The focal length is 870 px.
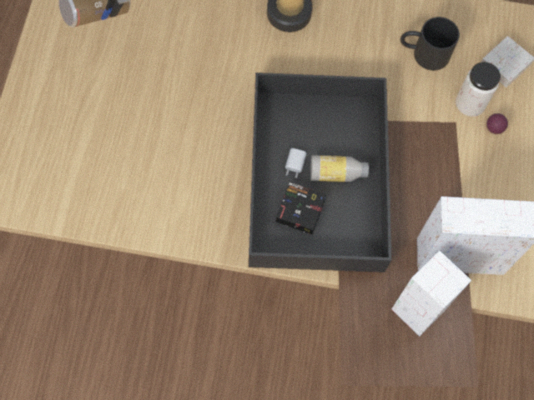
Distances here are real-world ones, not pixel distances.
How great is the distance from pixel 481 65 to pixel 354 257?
1.514 feet

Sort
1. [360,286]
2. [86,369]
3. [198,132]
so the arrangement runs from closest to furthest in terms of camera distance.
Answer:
[360,286], [198,132], [86,369]

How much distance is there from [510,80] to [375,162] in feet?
1.094

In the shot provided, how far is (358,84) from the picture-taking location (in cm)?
173.7

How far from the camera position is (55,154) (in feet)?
5.632

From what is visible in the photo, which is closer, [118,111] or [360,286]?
[360,286]

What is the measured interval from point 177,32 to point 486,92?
2.132 ft

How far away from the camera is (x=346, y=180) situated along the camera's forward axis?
5.525 feet

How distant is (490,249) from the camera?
1.521m

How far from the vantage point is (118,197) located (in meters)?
1.687

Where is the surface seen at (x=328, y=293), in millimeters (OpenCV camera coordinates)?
(163, 250, 2313)

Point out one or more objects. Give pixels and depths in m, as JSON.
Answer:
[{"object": "box", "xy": [300, 208], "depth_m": 1.656}]

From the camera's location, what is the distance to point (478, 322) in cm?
229.7

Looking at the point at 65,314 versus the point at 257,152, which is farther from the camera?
the point at 65,314

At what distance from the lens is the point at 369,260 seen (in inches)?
62.25

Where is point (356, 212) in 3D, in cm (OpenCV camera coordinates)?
(17.4, 2.5, 168.7)

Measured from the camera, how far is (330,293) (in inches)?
91.06

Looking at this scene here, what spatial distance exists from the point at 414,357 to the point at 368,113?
0.503 m
